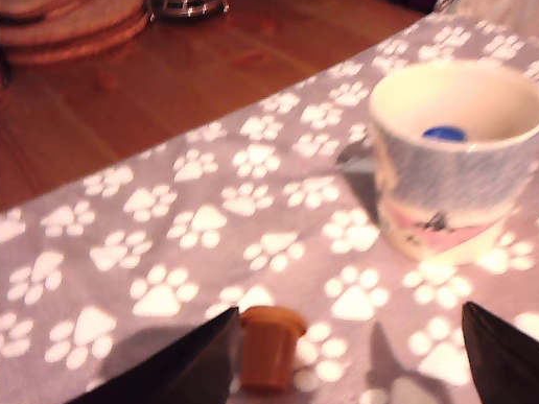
Prompt: Which side of the cup is the midpoint between the brown-orange coffee capsule at pixel (272, 328) and the cup, right or left?
Response: left

Prompt: To switch this shot from landscape to portrait, suppose you rotate it a quarter turn to the right, clockwise. Would the brown-orange coffee capsule at pixel (272, 328) then sit below or above the cup?
Response: above

